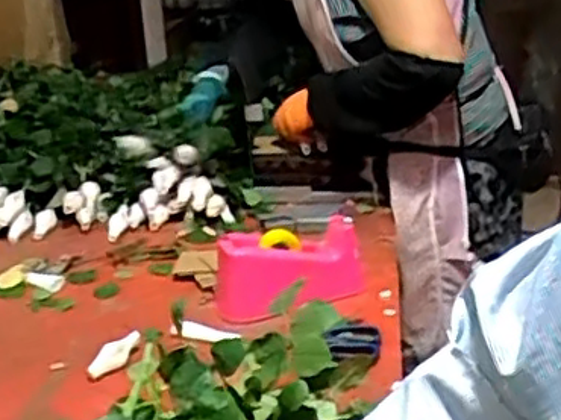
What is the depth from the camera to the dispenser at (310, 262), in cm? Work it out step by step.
Edges: (215, 286), (361, 260)
Physical size parallel to the image plane ≈ 21.0 cm
Size in the image = √((361 − 215)² + (286 − 260)²) = 148 px
Focal length ≈ 860 px
Depth = focal length × physical size ÷ size in the image = 860 × 21.0 ÷ 148 = 122.0 cm
